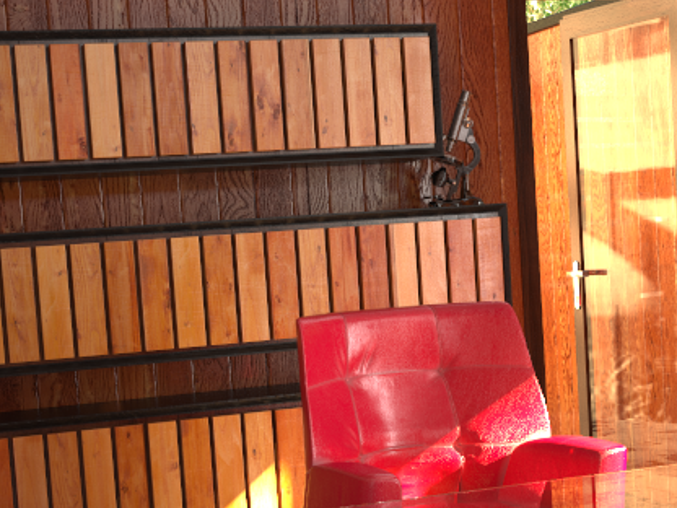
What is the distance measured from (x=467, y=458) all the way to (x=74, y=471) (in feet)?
3.85

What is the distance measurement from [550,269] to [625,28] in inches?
48.5

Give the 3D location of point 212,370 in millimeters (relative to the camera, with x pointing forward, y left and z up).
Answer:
(4418, 388, -358)

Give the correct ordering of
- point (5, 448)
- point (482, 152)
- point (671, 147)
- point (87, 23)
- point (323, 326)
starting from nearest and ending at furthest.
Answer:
point (323, 326) → point (5, 448) → point (87, 23) → point (482, 152) → point (671, 147)

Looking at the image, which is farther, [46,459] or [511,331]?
[46,459]

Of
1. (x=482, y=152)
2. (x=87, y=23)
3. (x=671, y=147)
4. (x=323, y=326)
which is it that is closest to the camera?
(x=323, y=326)

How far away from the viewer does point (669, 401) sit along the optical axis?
5.20m

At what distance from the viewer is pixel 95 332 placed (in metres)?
3.98

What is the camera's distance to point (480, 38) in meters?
4.73

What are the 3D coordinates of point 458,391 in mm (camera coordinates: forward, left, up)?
(3470, -288, -332)

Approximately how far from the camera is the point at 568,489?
8.83 ft

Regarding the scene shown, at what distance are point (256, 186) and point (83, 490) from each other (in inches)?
43.0

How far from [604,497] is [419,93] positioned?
1.96 meters

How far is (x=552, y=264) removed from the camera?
615 cm

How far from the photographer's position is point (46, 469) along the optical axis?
396 cm

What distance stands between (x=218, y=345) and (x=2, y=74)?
95 centimetres

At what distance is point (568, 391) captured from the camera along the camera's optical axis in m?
6.07

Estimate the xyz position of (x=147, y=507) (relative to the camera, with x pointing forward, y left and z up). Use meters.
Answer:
(4.02, 0.54, -0.71)

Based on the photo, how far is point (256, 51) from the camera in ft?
13.6

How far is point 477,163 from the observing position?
14.7 ft

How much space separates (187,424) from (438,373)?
0.89m

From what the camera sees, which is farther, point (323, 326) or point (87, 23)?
point (87, 23)

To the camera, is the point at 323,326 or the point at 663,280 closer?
the point at 323,326
